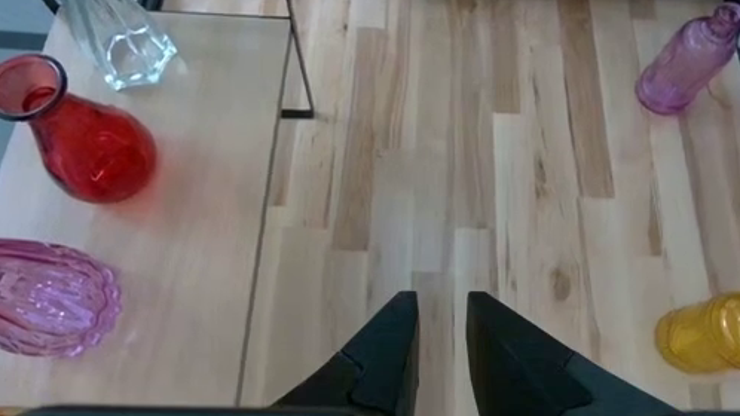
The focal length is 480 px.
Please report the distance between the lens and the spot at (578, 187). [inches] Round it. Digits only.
20
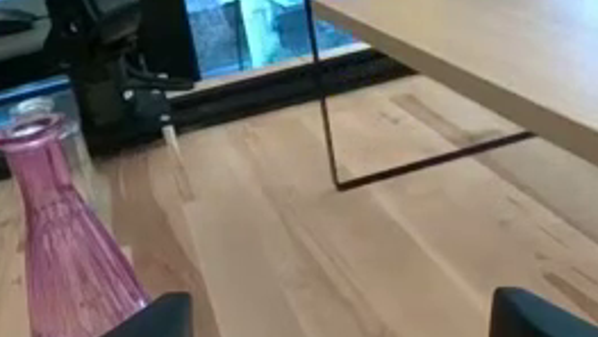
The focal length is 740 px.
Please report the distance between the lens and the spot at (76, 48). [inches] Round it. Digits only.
27
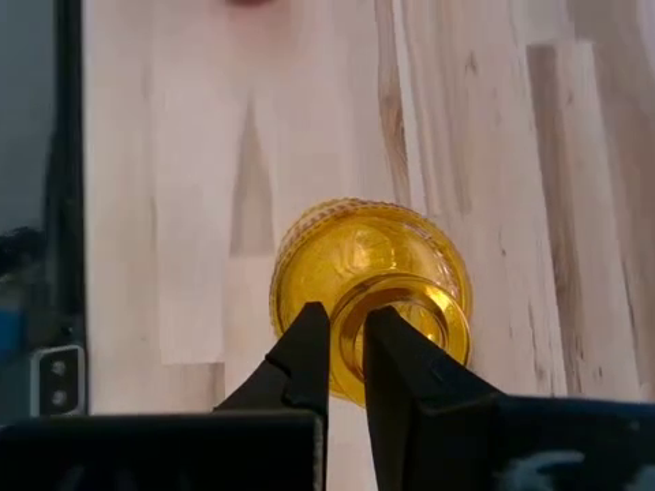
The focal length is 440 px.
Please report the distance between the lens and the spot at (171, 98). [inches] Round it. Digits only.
12
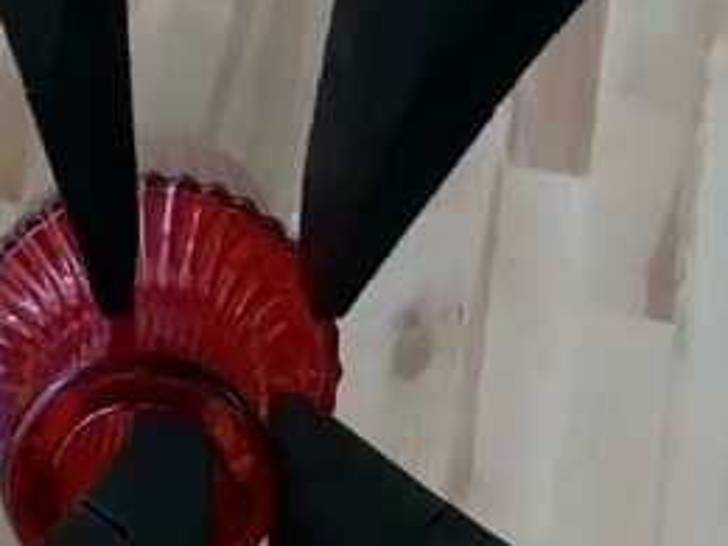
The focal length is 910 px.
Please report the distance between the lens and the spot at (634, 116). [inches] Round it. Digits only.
19
